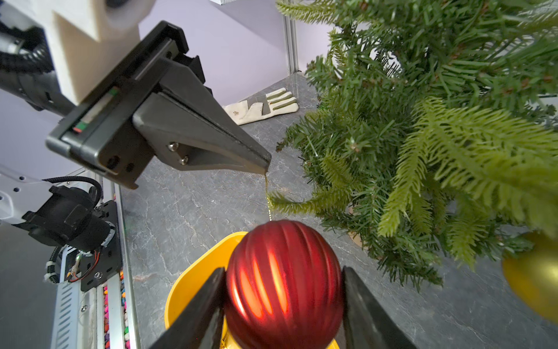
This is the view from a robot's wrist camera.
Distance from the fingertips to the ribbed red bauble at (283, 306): 29 mm.
